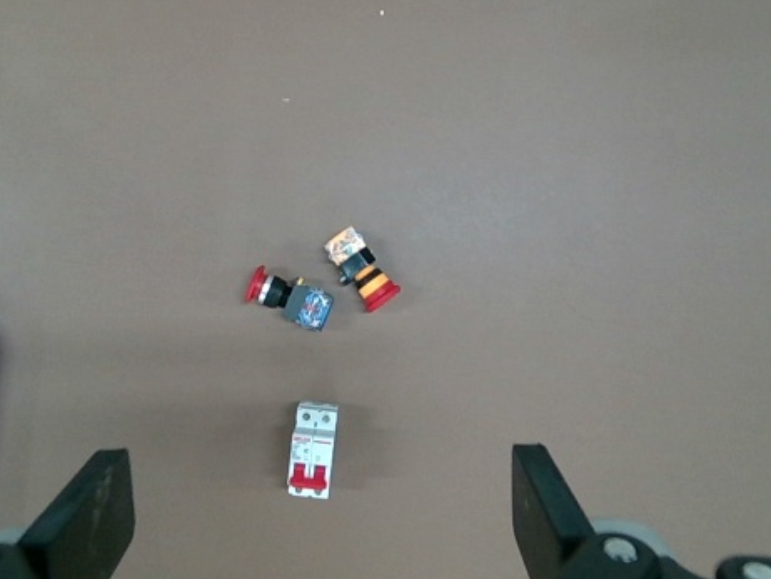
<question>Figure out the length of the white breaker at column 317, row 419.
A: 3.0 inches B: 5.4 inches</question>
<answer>A: 3.0 inches</answer>
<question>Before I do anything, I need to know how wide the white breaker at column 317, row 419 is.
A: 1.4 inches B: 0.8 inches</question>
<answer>A: 1.4 inches</answer>
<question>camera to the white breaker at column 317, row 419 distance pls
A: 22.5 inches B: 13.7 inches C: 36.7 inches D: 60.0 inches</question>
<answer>A: 22.5 inches</answer>
